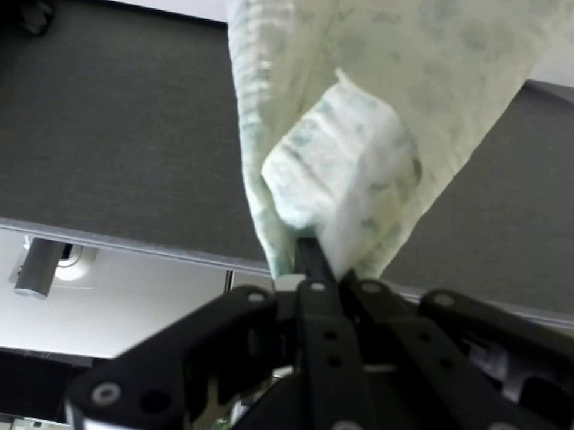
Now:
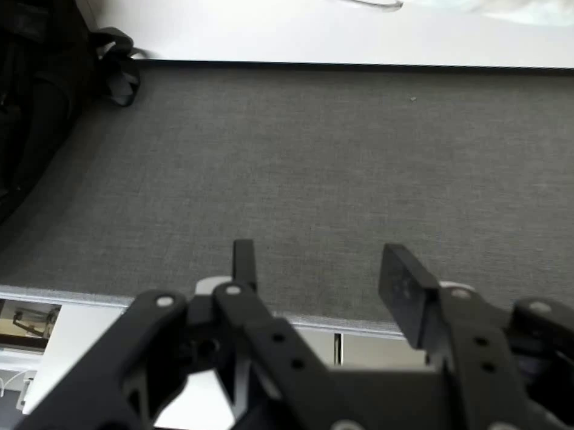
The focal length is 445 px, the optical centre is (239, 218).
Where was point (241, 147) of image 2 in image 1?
[150, 93]
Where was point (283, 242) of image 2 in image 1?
[178, 185]
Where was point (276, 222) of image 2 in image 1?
[175, 166]
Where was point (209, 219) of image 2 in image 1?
[111, 157]
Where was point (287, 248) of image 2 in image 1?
[181, 190]
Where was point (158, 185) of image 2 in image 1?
[64, 119]
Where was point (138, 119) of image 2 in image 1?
[50, 51]
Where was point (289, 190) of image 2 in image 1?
[190, 139]
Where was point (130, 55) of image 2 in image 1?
out of view
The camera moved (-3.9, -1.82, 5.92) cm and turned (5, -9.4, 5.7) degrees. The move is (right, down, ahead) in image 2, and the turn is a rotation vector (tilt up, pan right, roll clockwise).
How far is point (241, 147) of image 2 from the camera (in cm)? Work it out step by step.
In image 1: (150, 93)
Lens distortion: small
Without the rotation = (150, 93) rotated by (-5, 9.4, -5.7) degrees = (216, 142)
Shift in x = 216 − 241 = -25 px
Pixels from centre = 216 − 239 = -23 px
Depth = (focal length × move right − pixels from centre × move ahead) / shift = (445 × (-3.9) − (-23) × 5.92) / (-25) = (-1735.5 − (-136.16)) / (-25) = -1599.34 / (-25) = 64.0 cm
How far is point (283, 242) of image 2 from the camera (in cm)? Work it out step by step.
In image 1: (178, 185)
Lens distortion: small
Without the rotation = (178, 185) rotated by (-5, 9.4, -5.7) degrees = (250, 227)
Shift in x = 250 − 283 = -33 px
Pixels from centre = 250 − 239 = 11 px
Depth = (focal length × move right − pixels from centre × move ahead) / shift = (445 × (-3.9) − 11 × 5.92) / (-33) = (-1735.5 − 65.12) / (-33) = -1800.62 / (-33) = 54.6 cm
